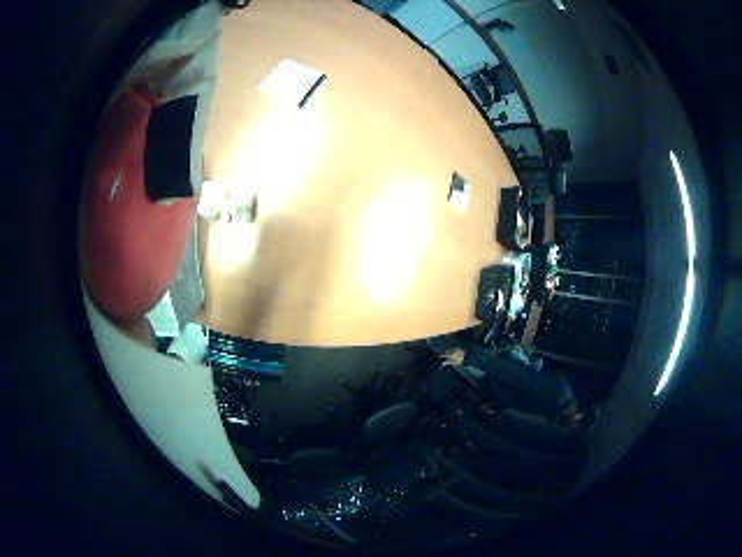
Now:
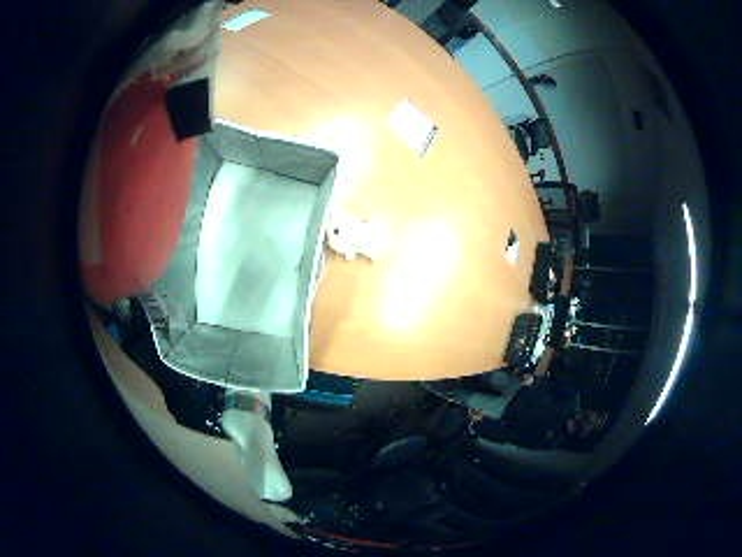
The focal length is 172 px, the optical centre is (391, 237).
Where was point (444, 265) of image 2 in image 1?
[346, 217]
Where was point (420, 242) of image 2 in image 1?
[307, 194]
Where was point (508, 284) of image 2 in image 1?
[462, 234]
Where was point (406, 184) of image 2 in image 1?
[282, 138]
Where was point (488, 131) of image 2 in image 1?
[411, 69]
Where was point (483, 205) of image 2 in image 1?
[403, 145]
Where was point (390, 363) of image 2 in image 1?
[303, 327]
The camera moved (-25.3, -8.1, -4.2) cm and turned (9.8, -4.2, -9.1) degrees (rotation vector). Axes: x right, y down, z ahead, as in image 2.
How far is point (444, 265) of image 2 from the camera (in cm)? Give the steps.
In image 1: (346, 217)
Lens distortion: small
Without the rotation = (346, 217) rotated by (-9.8, 4.2, 9.1) degrees = (361, 241)
Disparity in x = 361 - 444 = -83 px
Pixels from centre = 361 - 391 = -30 px
Depth = (focal length * move right - pixels from centre * move ahead) / disparity = (172 * (-25.3) - (-30) * (-4.2)) / (-83) = (-4351.6 - 126) / (-83) = -4477.6 / (-83) = 53.9 cm
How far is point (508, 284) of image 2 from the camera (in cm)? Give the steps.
In image 1: (462, 234)
Lens distortion: too large to triangulate
Depth by eye ~ 81.3 cm
